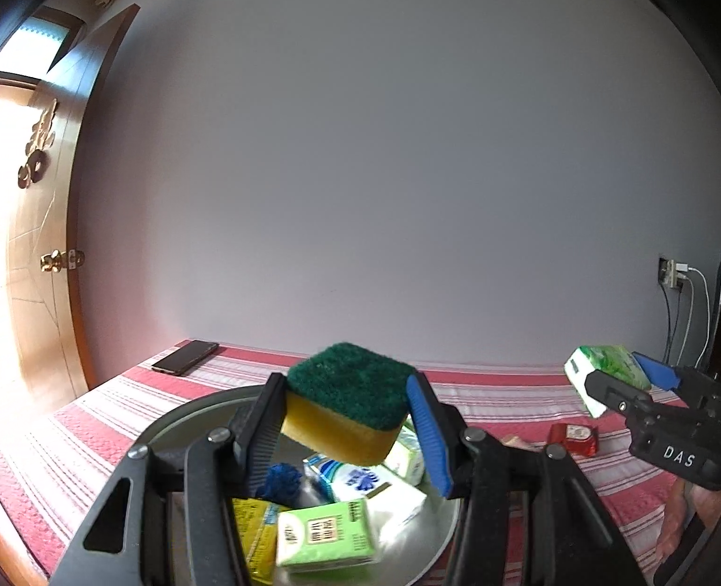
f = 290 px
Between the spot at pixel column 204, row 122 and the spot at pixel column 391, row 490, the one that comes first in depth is the spot at pixel column 391, row 490.
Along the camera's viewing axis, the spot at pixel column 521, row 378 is 472mm out.
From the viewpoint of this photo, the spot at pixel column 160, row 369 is 409mm away.
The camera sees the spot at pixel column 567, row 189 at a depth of 474mm.
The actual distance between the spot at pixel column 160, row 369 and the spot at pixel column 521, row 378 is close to 668mm.
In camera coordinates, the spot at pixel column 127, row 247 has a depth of 577mm.
